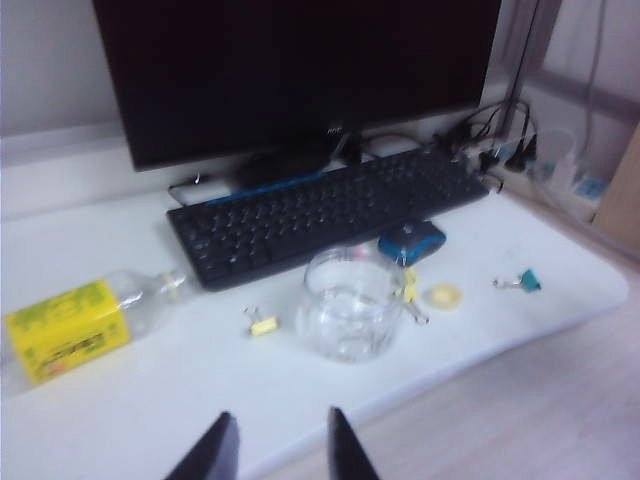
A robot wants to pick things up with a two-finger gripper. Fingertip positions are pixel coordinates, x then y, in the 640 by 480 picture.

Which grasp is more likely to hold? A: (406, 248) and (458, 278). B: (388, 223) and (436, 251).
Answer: B

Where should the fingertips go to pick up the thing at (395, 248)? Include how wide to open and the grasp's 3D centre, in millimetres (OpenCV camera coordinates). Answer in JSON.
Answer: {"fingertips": [[386, 223], [436, 253]], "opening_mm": 75, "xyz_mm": [103, -4, 567]}

